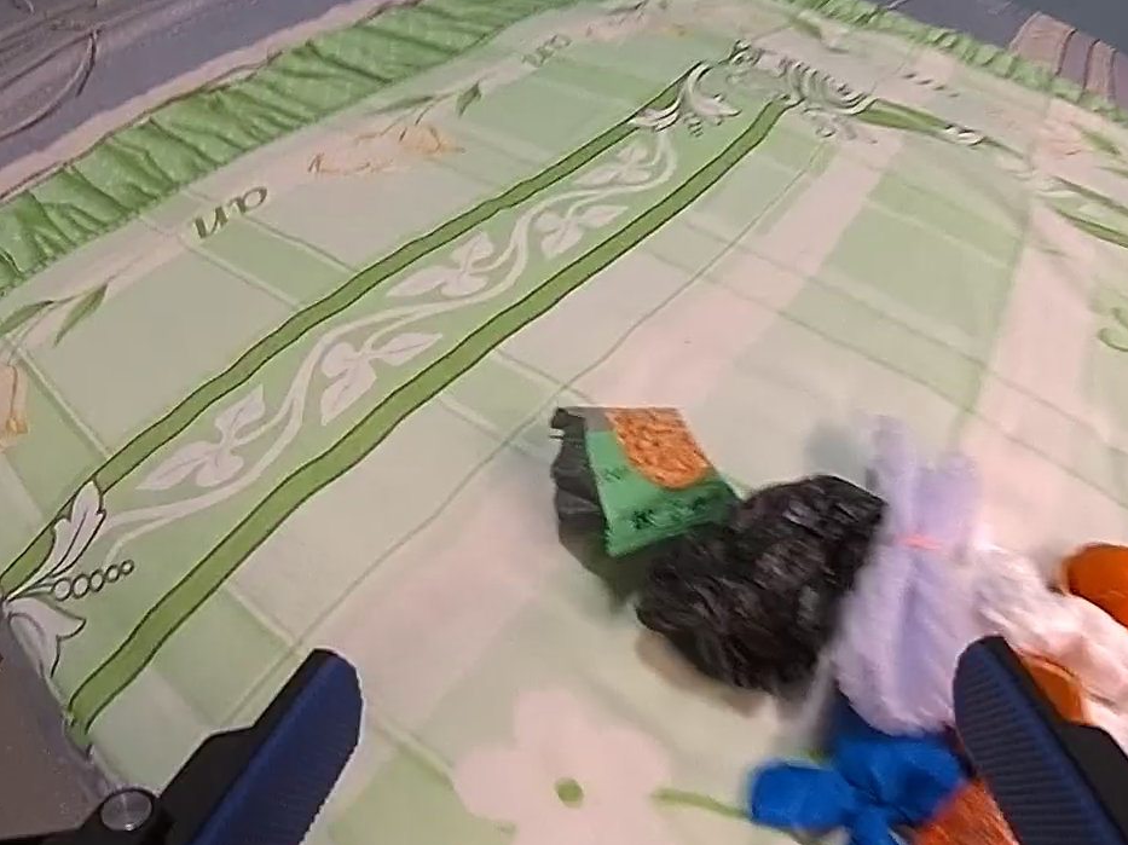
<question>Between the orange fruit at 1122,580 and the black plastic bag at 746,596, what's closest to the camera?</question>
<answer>The black plastic bag</answer>
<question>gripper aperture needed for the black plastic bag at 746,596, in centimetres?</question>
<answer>6 cm</answer>
